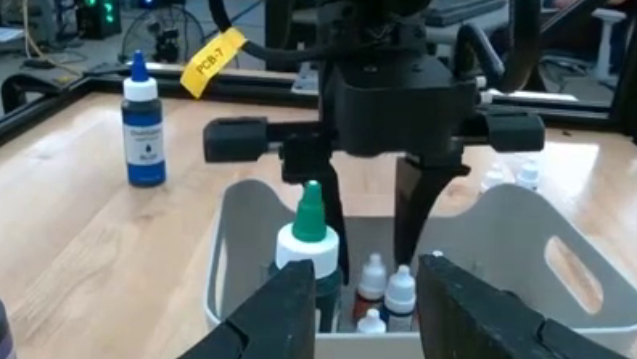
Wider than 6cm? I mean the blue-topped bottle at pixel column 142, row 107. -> No
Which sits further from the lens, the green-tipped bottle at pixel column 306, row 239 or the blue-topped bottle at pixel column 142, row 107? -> blue-topped bottle
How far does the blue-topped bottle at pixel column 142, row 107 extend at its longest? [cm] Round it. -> 11
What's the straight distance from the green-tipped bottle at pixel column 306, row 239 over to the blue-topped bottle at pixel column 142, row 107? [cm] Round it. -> 25
